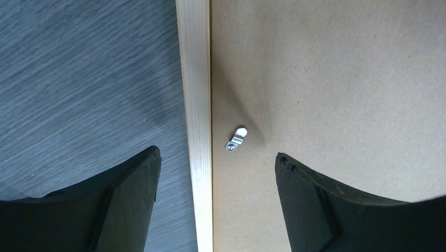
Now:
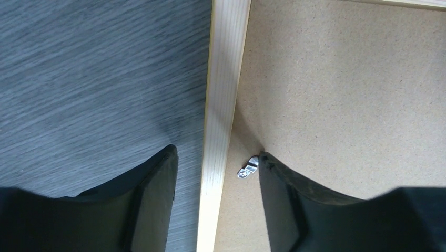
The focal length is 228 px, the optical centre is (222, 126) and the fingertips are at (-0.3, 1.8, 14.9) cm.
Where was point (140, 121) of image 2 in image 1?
[131, 117]
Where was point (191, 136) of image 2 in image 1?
[179, 127]
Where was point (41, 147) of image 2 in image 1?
[46, 150]
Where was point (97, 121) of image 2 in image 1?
[91, 122]
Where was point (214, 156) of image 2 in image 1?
[199, 144]
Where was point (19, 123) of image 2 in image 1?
[24, 130]
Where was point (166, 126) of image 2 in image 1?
[155, 120]
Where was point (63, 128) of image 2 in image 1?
[63, 131]
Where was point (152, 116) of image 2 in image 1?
[141, 112]
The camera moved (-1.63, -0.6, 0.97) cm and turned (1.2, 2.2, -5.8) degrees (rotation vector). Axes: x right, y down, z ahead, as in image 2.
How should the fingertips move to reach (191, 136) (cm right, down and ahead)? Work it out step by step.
Match in image 1: (179, 127)
Lens distortion: small
With the camera's turn undone = (179, 127) rotated by (-1.2, -2.2, 5.8) degrees = (170, 127)
Disparity in x = 170 − 191 = -21 px
Pixels from centre = 170 − 222 = -52 px
Depth = (focal length × move right − pixels from centre × move ahead) / disparity = (228 × (-1.63) − (-52) × 0.97) / (-21) = (-371.64 − (-50.44)) / (-21) = -321.2 / (-21) = 15.3 cm
Right of the camera = (x − centre x) × depth / focal length = (191 − 222) × 15.3 / 228 = -2.1 cm
Down from the camera = (y − centre y) × depth / focal length = (136 − 126) × 15.3 / 228 = 0.7 cm
Offset = (right, down, depth) − fingertips = (-2.1, 0.7, 15.3) − (-0.3, 1.8, 14.9) = (-1.8, -1.1, 0.4) cm
Would closing now pinch that exact spot? maybe
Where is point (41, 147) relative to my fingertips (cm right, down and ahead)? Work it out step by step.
Match in image 1: (46, 150)
Lens distortion: small
With the camera's turn undone = (46, 150) rotated by (-1.2, -2.2, 5.8) degrees = (29, 137)
Disparity in x = 29 − 41 = -12 px
Pixels from centre = 29 − 222 = -193 px
Depth = (focal length × move right − pixels from centre × move ahead) / disparity = (228 × (-1.63) − (-193) × 0.97) / (-12) = (-371.64 − (-187.21)) / (-12) = -184.43 / (-12) = 15.4 cm
Right of the camera ≈ -12.4 cm
Down from the camera ≈ 1.4 cm
Offset = (right, down, depth) − fingertips = (-12.4, 1.4, 15.4) − (-0.3, 1.8, 14.9) = (-12.1, -0.4, 0.5) cm
Would closing now pinch that exact spot? no
